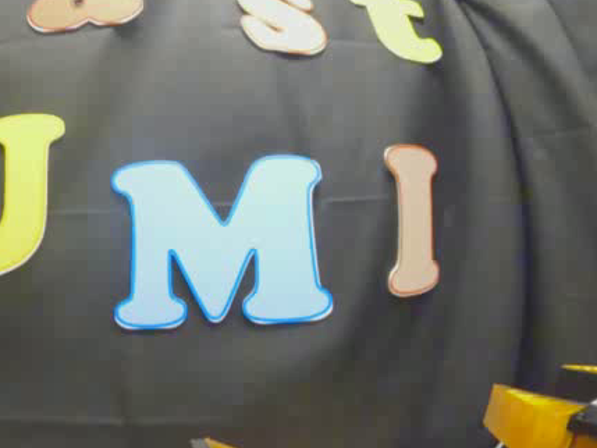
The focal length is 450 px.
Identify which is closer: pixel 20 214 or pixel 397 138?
pixel 20 214

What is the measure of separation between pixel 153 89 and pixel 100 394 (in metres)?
0.552

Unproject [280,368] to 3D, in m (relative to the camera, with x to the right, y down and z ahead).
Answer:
(-0.016, 0.266, 0.714)

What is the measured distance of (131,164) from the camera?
0.626m

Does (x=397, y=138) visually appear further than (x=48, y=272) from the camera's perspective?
Yes

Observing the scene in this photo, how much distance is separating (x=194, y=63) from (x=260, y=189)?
0.262 metres

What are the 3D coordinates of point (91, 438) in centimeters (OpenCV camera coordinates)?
(-28.9, 38.7, 56.5)

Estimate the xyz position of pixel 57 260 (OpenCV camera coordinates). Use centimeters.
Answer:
(-34.3, 6.1, 56.9)

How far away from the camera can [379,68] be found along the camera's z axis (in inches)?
33.90

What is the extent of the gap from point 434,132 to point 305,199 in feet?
1.120

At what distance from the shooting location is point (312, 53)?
0.793 metres

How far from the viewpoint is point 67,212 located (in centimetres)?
58.2

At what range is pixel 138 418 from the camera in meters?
0.601

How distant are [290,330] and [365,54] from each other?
2.000 feet

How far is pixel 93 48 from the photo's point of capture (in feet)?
2.058

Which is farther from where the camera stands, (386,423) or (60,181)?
(386,423)

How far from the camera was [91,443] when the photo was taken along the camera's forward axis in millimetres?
564

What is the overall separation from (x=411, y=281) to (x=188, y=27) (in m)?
0.625

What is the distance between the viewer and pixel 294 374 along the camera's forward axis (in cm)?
72.5

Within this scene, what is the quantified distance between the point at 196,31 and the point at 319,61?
0.767ft

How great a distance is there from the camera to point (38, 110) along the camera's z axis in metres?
0.580
